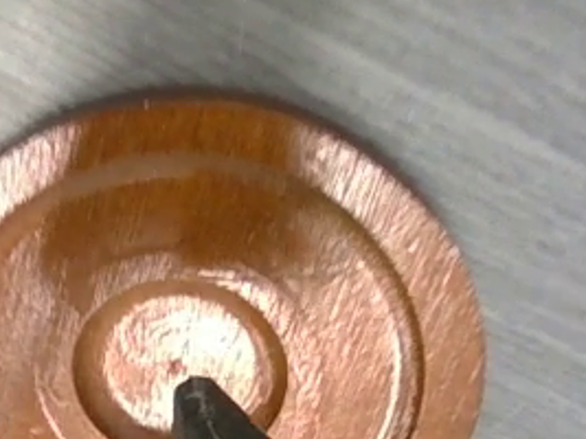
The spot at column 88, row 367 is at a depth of 18.0 cm.
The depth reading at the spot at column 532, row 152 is 17.7 cm.
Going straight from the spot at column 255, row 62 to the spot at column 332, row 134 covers 1.8 cm.
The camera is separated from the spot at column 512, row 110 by 17.4 cm.
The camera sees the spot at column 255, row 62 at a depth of 16.7 cm.
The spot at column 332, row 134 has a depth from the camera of 16.8 cm.
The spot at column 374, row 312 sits 18.1 cm from the camera.
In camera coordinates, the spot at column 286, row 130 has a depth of 16.6 cm.
